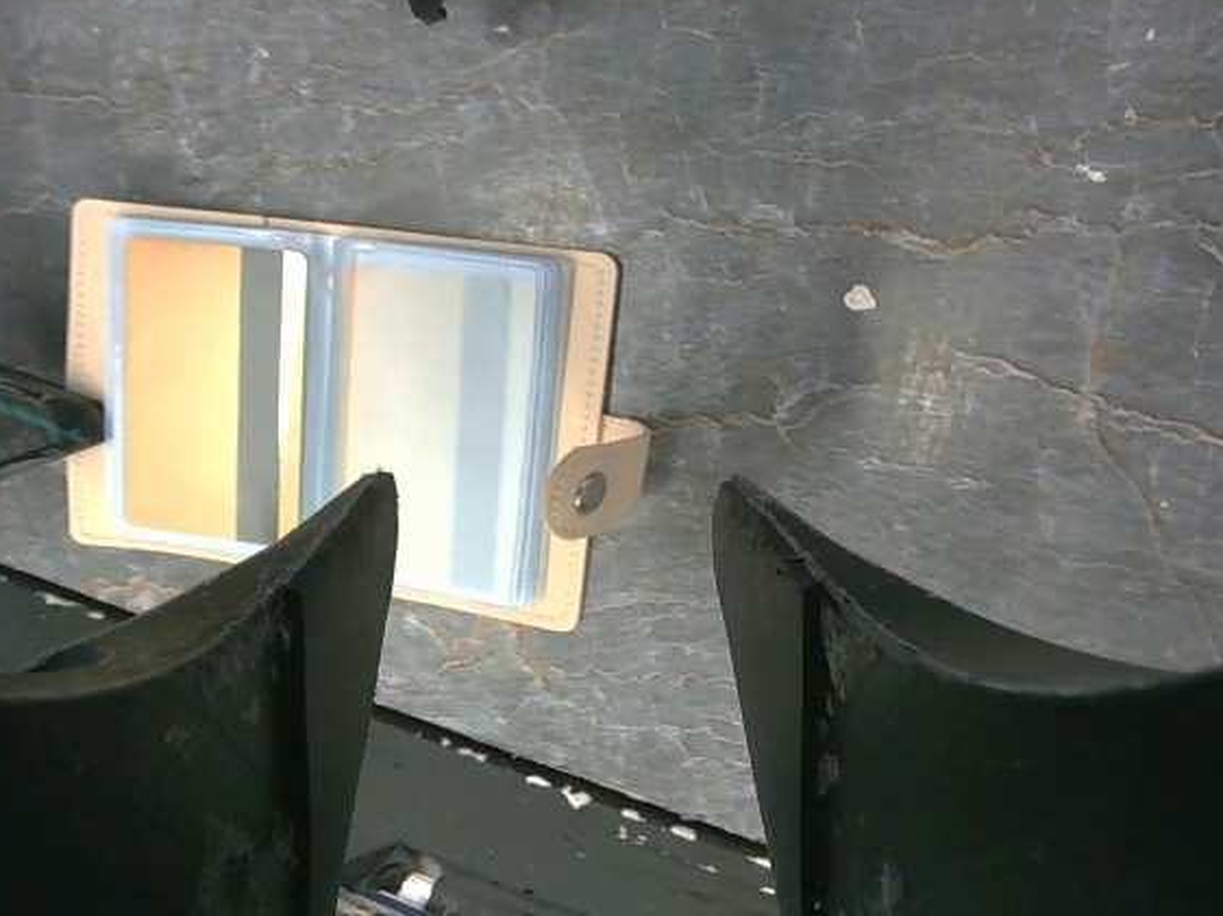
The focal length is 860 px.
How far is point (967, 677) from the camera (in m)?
0.064
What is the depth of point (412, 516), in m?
0.238
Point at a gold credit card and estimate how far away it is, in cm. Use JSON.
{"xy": [212, 312], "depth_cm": 23.9}
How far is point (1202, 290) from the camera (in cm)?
18.6
